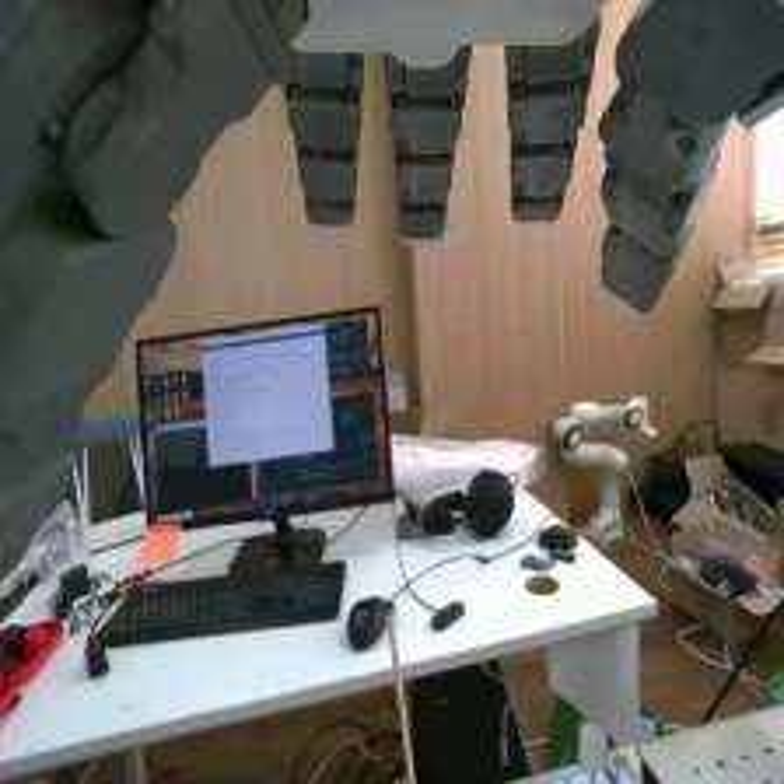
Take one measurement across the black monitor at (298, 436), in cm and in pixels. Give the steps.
Real size ≈ 52.6 cm
Opposite edges: (146, 449), (387, 430)
Apparent size = √((387 - 146)² + (449 - 430)²) = 242 px
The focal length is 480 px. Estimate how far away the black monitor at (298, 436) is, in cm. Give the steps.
Distance from the camera = focal length × real size / apparent size = 480 × 52.6 / 242 = 104.3 cm
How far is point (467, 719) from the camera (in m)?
1.03
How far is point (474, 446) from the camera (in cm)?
121.2
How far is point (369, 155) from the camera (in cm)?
270.5
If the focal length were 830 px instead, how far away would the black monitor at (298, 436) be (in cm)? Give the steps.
Distance from the camera = focal length × real size / apparent size = 830 × 52.6 / 242 = 180.4 cm
